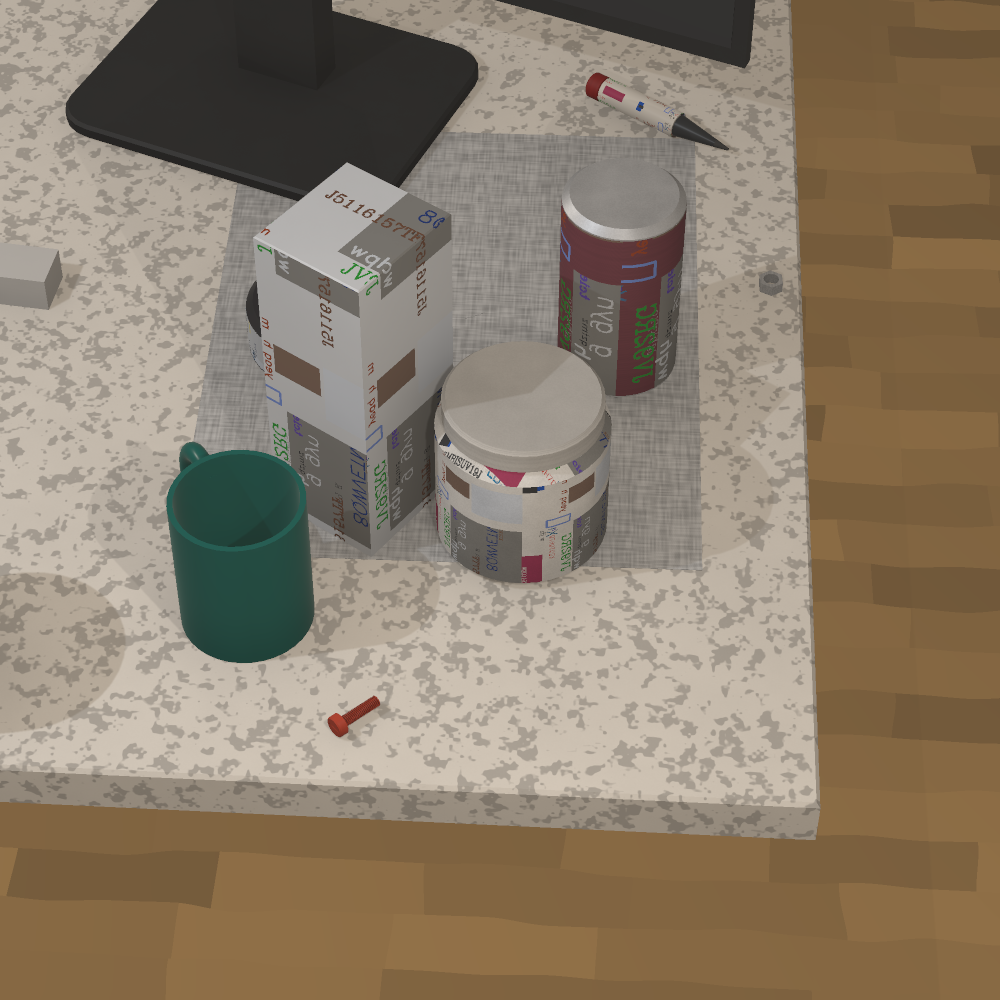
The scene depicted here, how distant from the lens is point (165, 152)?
61.58 inches

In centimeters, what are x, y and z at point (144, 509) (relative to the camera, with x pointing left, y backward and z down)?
(18.8, -137.4, 0.5)

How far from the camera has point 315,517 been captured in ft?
4.464

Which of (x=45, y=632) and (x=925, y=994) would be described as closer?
(x=45, y=632)

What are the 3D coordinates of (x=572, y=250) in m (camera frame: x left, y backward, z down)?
(-0.038, -1.368, -0.132)

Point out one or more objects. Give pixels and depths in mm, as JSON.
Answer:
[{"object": "jar", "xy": [522, 462], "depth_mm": 1271}, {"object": "nut", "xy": [770, 279], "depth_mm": 1497}]

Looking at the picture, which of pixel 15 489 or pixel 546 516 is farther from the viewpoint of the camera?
pixel 15 489

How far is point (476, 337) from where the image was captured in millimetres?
1466

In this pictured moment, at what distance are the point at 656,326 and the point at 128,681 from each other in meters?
0.342

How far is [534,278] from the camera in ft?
4.921

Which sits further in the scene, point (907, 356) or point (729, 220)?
point (907, 356)

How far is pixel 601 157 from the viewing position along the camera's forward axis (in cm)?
157.6

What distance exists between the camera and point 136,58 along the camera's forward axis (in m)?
1.625

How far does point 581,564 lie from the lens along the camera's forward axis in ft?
4.392

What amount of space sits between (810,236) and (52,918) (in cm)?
103.2

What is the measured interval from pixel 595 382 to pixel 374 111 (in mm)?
361

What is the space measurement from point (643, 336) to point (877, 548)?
0.914 metres

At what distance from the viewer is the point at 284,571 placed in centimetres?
126.5
